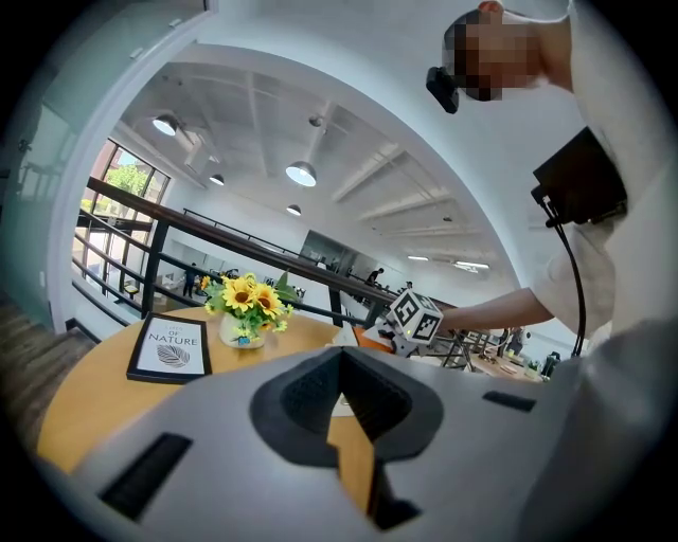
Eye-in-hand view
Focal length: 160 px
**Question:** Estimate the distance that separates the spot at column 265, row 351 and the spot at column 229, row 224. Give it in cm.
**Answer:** 606.8

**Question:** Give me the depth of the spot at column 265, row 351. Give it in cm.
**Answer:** 36.4

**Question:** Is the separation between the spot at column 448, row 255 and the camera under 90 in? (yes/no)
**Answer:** no

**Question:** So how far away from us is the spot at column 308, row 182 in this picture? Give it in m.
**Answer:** 2.219

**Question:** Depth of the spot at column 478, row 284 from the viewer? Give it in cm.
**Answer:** 429.5

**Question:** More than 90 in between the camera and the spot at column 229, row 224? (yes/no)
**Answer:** yes

